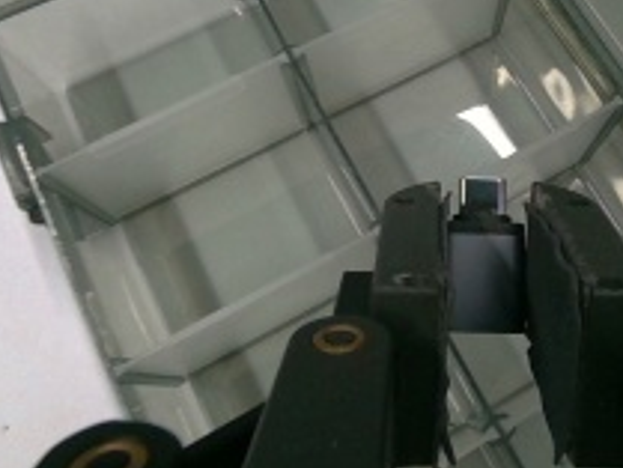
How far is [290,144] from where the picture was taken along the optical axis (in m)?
0.19

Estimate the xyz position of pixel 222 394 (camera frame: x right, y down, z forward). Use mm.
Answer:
(-22, 42, 179)

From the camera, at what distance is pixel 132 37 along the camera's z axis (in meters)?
0.20

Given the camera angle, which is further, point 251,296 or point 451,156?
point 451,156

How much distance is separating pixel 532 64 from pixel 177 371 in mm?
132

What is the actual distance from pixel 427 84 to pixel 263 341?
0.288 ft

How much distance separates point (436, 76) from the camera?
0.19m

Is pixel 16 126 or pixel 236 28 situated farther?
pixel 236 28

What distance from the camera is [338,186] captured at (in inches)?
7.35

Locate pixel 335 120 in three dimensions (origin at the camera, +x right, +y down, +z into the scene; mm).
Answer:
(8, -34, 192)

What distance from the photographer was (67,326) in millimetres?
190

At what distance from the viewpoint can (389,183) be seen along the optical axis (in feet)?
0.61

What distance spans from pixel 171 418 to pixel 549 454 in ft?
0.32

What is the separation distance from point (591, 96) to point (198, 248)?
123 millimetres

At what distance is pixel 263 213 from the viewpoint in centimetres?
18.8

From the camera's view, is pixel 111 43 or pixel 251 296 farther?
pixel 111 43

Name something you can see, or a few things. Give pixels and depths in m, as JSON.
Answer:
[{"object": "box", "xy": [236, 129], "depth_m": 0.174}, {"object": "small dark plug", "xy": [484, 257], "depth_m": 0.089}]

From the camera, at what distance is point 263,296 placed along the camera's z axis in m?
0.14
